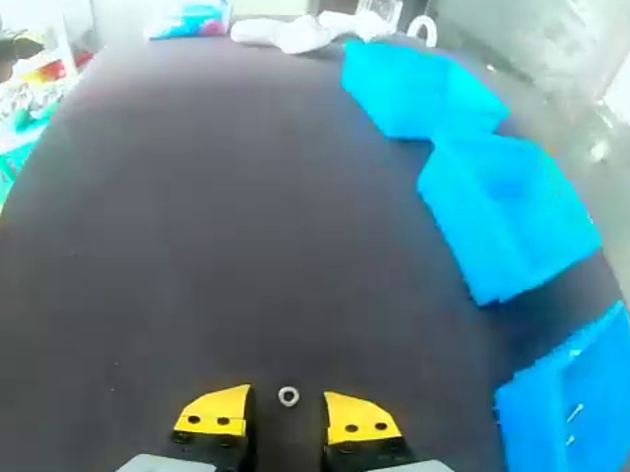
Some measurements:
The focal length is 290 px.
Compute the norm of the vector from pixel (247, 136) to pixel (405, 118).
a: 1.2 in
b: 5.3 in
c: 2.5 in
b
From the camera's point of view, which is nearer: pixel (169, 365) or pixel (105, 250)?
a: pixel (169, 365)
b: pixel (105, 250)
a
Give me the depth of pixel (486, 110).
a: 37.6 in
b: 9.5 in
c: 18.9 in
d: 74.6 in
b
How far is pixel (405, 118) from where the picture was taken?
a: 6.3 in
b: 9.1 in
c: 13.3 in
b
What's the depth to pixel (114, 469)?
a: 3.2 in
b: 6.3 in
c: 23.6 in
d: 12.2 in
a
